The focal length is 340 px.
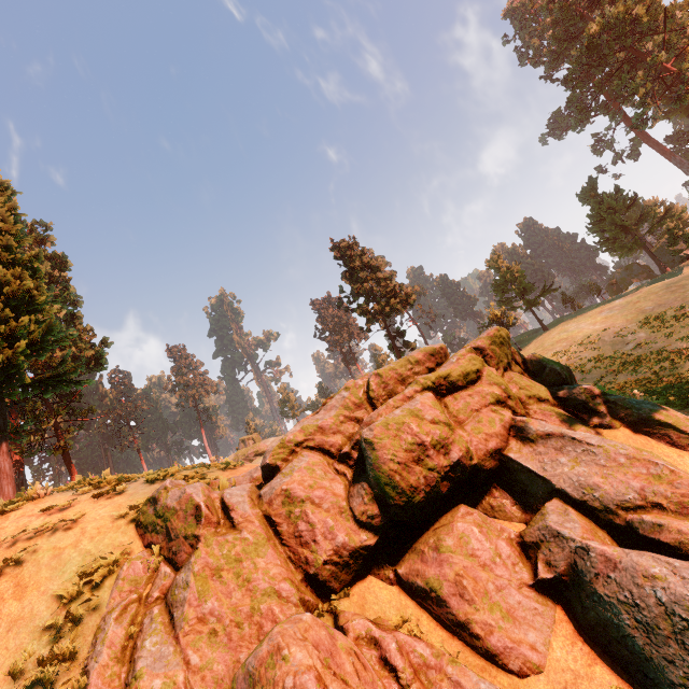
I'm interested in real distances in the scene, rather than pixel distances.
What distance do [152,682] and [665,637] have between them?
6.17 m

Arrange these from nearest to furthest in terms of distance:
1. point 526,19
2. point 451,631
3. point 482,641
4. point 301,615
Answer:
point 301,615 < point 482,641 < point 451,631 < point 526,19

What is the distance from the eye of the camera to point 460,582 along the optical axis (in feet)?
17.0

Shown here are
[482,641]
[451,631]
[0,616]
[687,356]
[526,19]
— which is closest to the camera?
[482,641]

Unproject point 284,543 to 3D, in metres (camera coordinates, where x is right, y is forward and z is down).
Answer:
(-1.04, 5.98, 3.45)

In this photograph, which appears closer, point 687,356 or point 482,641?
point 482,641

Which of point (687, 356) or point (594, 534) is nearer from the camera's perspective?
point (594, 534)

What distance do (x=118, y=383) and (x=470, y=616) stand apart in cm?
8790

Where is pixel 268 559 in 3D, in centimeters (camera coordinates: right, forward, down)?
(-125, 566, 353)

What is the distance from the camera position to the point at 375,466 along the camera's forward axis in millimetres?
6051

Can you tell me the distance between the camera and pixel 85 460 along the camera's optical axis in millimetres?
76062

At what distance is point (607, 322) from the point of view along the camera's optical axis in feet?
113

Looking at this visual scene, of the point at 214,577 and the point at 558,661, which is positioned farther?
the point at 214,577

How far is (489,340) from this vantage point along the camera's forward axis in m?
9.11

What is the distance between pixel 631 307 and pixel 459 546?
40492 mm

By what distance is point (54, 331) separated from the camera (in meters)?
14.0

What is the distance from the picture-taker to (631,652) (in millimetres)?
4016

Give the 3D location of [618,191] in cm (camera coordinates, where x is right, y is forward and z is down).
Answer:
(3656, 4597, -2047)

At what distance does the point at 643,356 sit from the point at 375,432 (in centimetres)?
2792

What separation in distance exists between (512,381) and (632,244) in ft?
168

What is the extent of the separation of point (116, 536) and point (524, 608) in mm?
7335

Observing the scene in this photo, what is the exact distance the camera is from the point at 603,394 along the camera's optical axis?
828 centimetres

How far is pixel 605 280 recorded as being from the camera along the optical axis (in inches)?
3036
